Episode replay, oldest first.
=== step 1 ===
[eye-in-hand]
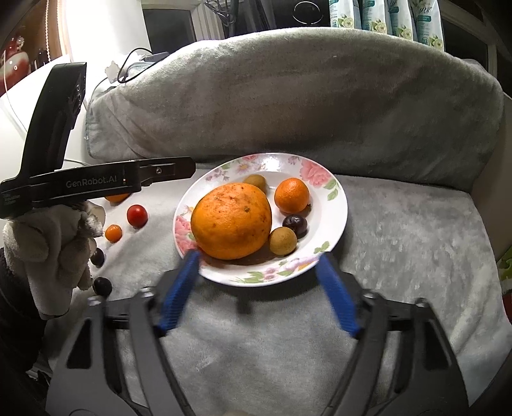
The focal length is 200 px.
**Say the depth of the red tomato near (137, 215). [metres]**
0.23 m

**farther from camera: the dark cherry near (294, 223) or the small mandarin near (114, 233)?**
the small mandarin

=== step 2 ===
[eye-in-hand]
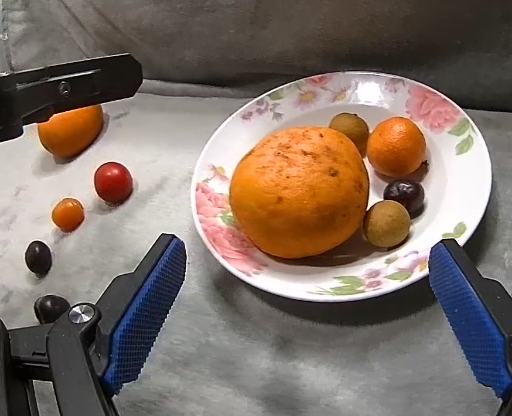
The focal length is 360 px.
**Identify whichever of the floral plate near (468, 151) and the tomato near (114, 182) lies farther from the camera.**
the tomato

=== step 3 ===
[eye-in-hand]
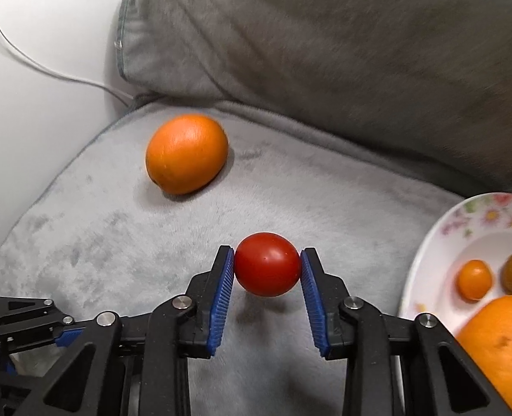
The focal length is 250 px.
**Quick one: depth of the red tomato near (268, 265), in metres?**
0.11 m

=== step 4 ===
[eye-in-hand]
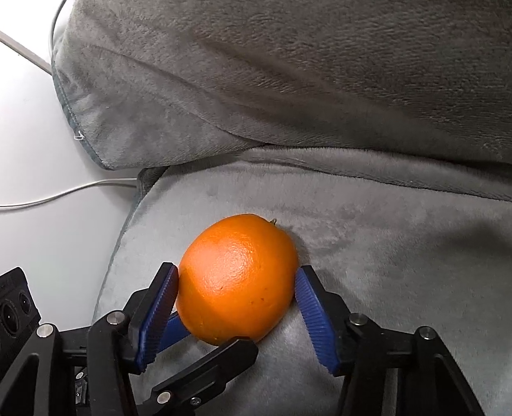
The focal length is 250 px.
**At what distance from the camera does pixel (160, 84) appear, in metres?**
0.15 m

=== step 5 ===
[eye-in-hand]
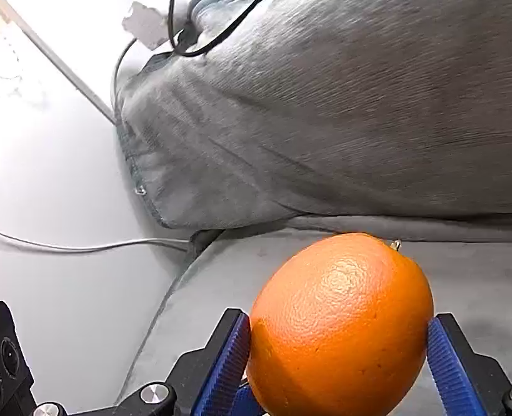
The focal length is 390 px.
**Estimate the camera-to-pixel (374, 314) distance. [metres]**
0.11 m

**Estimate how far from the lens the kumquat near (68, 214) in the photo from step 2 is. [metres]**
0.26 m

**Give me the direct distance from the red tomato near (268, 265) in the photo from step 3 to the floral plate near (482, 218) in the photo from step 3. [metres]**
0.14 m

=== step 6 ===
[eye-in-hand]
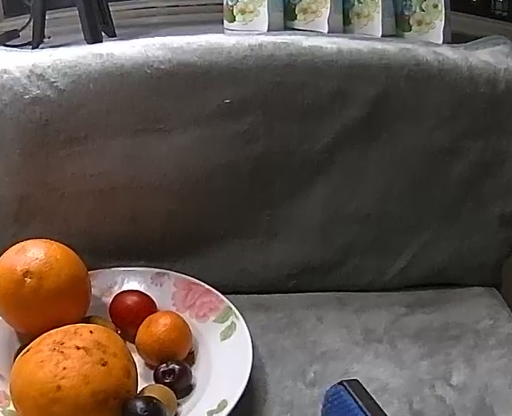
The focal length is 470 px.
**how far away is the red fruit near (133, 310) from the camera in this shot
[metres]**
0.30 m

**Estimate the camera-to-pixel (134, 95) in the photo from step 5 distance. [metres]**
0.39 m

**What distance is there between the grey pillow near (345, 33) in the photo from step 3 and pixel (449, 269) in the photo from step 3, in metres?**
0.16 m

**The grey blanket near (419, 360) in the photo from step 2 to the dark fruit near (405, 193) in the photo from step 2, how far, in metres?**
0.09 m

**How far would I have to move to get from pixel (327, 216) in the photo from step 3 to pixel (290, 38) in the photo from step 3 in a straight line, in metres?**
0.14 m

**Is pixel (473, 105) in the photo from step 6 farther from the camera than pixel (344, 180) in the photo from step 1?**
yes

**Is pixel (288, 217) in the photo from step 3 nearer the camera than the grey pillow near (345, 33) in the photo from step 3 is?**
no

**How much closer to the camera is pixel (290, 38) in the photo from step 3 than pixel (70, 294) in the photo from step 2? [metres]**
0.07 m

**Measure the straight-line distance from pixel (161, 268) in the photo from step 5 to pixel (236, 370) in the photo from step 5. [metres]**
0.39 m

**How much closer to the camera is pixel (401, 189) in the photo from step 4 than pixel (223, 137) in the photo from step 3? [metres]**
0.08 m

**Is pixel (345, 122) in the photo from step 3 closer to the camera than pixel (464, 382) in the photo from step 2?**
no

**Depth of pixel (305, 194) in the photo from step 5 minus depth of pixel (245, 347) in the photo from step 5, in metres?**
0.21 m

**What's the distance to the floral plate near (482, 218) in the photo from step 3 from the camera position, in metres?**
0.12 m

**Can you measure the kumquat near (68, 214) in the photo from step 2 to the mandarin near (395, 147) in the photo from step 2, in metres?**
0.24 m

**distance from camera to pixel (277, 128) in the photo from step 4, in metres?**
0.15 m

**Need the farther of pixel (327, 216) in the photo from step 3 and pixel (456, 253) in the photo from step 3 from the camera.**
pixel (327, 216) in the photo from step 3

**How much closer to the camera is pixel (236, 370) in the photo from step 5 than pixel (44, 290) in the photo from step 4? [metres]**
0.10 m

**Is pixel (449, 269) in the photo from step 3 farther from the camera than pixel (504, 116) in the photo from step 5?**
no

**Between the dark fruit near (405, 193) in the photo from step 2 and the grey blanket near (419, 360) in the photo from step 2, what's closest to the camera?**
the grey blanket

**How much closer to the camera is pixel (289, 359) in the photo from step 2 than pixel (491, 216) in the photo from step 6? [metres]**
0.18 m

